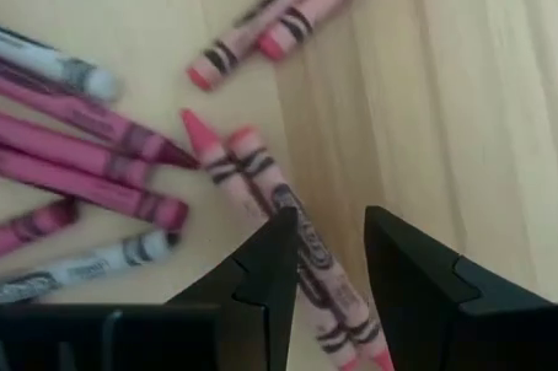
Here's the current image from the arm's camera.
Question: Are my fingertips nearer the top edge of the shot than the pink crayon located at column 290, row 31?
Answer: No.

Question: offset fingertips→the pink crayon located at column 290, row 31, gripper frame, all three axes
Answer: Shift 1.3 centimeters to the left, 4.8 centimeters up and 2.8 centimeters forward.

